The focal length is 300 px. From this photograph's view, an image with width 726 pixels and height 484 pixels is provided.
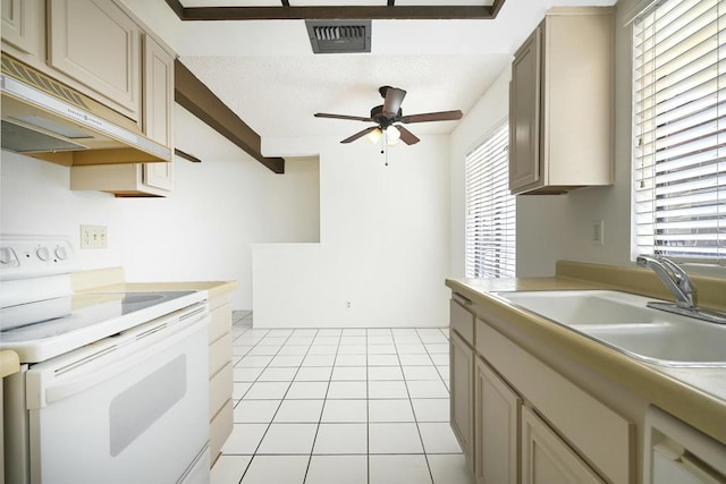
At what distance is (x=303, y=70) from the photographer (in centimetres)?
245

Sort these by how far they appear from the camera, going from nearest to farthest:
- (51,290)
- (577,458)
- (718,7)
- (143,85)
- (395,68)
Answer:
(577,458), (718,7), (51,290), (143,85), (395,68)

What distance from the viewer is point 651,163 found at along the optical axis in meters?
1.23

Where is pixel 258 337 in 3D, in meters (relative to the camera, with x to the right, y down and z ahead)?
(-1.28, 1.17, 3.70)

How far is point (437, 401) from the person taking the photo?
7.20 feet

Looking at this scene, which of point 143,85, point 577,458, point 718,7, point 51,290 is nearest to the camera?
point 577,458

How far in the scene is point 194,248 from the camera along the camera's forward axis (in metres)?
4.97

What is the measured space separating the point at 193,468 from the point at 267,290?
2.88 metres

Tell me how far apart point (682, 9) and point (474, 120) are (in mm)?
2020

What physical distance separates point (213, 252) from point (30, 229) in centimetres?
386

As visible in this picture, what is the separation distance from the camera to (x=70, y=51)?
1.20 meters

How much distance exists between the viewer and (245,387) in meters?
2.46

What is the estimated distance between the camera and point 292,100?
9.75ft

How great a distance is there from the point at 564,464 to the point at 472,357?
24.4 inches

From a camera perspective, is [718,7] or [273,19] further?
[273,19]

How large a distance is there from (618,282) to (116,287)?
2.43 metres

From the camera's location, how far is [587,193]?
155 centimetres

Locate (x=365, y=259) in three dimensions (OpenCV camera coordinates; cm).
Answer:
(4, 23, 401)

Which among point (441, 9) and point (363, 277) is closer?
point (441, 9)

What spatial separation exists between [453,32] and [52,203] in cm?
232

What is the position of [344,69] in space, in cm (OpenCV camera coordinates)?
(-15, -139, 243)

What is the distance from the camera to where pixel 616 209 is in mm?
1373

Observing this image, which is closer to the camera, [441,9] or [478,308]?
[478,308]
